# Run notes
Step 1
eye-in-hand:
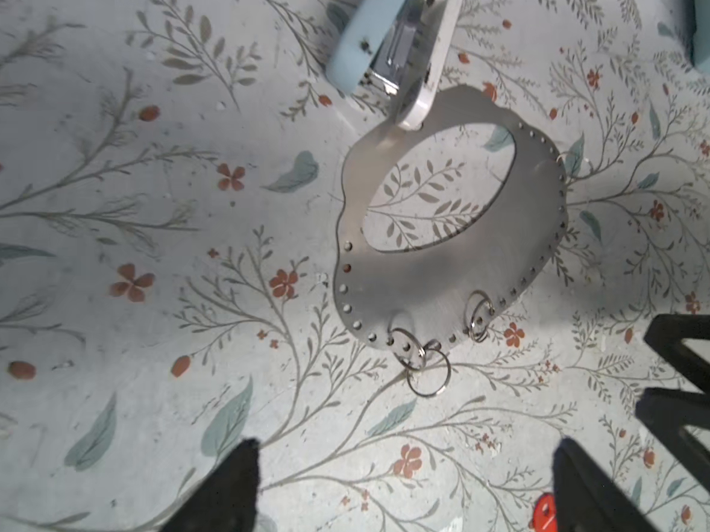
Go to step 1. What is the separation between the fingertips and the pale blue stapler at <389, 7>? 17.7 cm
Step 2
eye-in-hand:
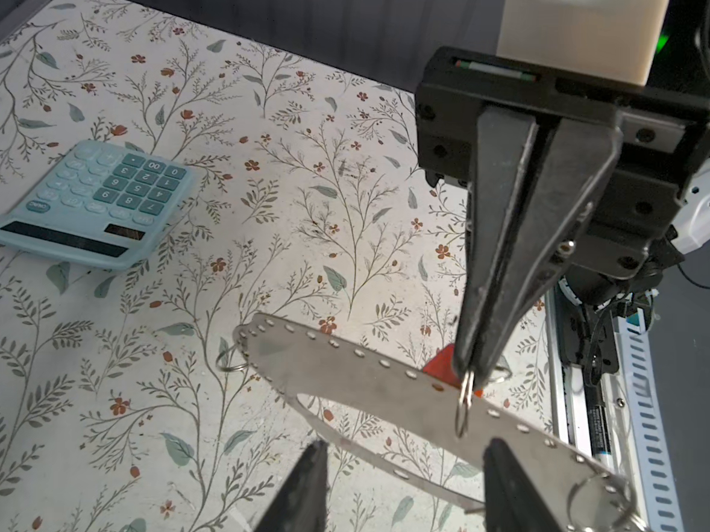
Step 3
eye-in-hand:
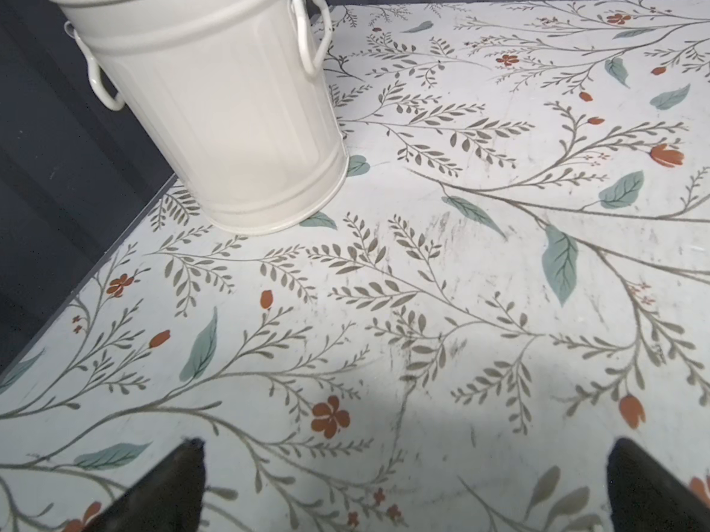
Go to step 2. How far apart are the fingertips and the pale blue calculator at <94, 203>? 42.9 cm
